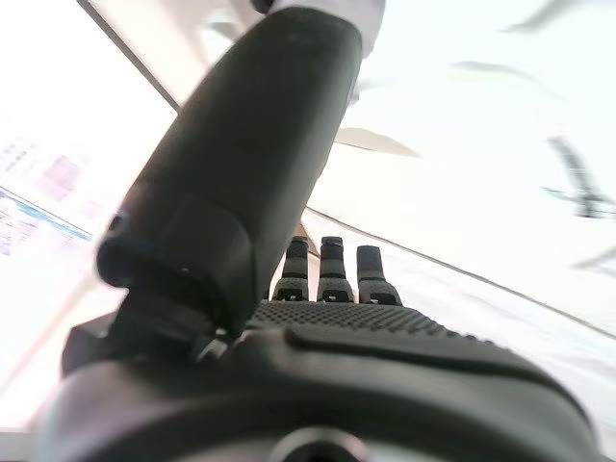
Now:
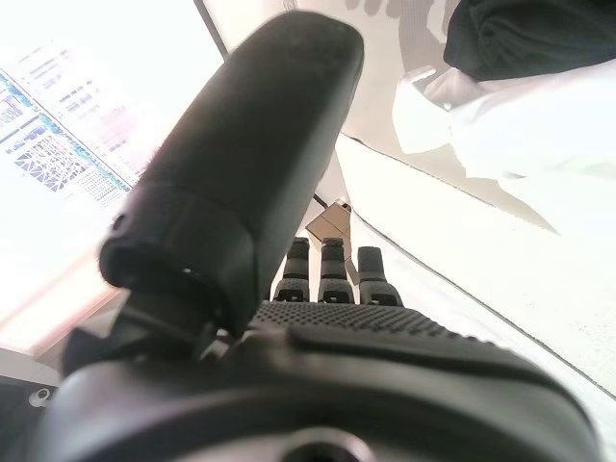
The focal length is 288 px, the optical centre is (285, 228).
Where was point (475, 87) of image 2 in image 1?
hidden
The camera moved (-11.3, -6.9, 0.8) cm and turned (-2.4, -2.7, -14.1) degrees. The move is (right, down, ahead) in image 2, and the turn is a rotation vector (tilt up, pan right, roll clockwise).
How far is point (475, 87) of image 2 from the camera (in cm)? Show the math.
Match in image 1: hidden, so can't triangulate
Estimated depth ≈ 28.5 cm
